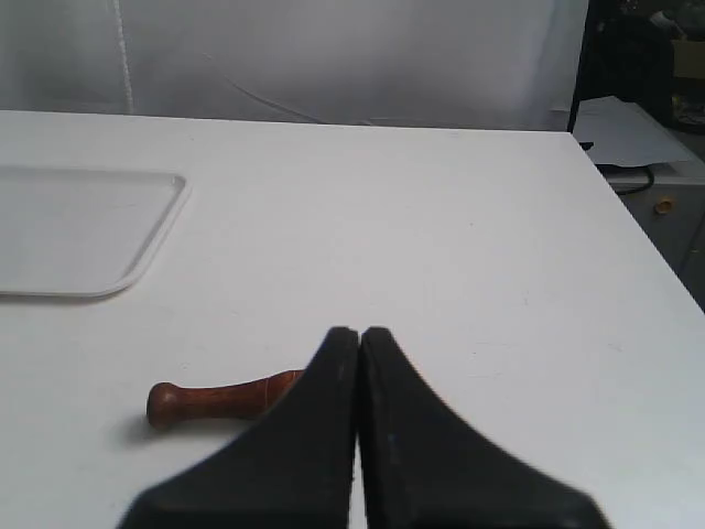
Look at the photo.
### From this vantage point, how far off is point column 40, row 30 in cm? Write numbers in words.
Seventy-three centimetres

### Quick sanity check: point column 132, row 108 more than 40 centimetres out from the camera? (Y/N)
Y

### How far are point column 423, row 462 and point column 91, row 217 from each other in cm? Write numbers in words.
Forty-nine centimetres

### Camera distance of point column 423, row 462 in cm? Write numbers in words.
Seven centimetres

### What's the distance between point column 186, row 186 and point column 653, row 336 in cm? Write numbers in words.
Forty-two centimetres

### What's the z-distance of point column 186, row 186 from the camera in cm? Write numbers in words.
Fifty-four centimetres

